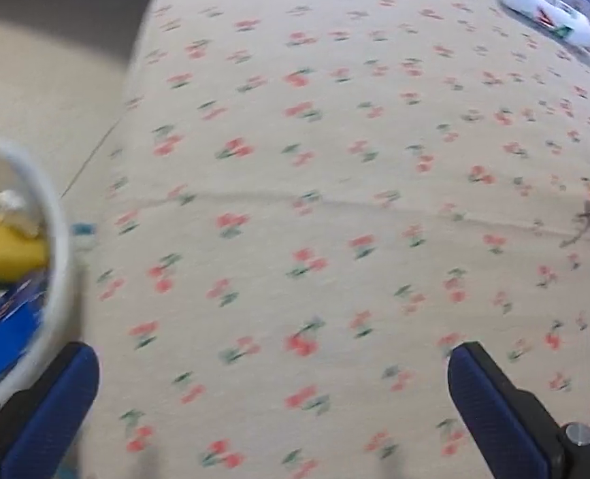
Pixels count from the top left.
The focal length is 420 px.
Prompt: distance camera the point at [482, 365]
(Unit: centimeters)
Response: 9.4 centimeters

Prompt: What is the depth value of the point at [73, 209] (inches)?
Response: 20.5 inches

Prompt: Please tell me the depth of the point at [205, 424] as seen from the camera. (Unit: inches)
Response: 6.7 inches

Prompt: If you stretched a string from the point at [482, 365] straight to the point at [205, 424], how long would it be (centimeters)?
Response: 12.6 centimeters

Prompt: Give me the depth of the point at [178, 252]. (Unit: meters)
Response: 0.202 meters

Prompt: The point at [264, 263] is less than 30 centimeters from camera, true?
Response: yes

